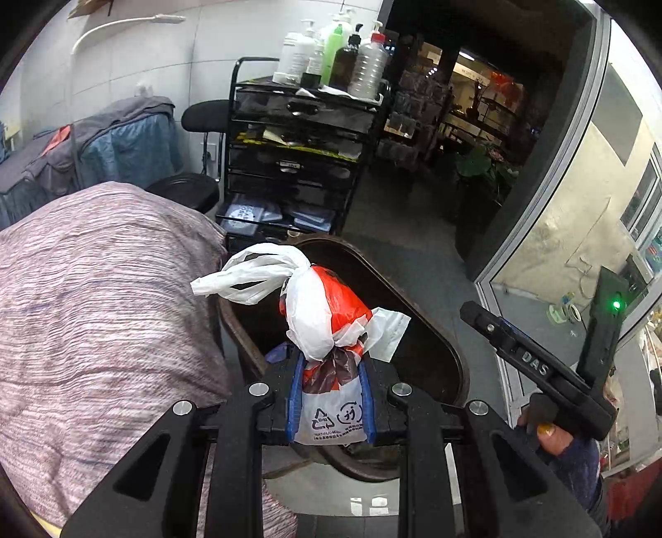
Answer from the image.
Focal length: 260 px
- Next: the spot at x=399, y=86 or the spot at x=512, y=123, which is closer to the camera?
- the spot at x=399, y=86
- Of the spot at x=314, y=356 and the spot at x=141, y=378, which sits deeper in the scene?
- the spot at x=141, y=378
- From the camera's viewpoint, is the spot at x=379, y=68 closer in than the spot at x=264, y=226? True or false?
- true
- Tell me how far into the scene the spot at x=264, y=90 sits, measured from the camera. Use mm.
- around 430 millimetres
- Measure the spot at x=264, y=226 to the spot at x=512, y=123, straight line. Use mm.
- around 4499 millimetres
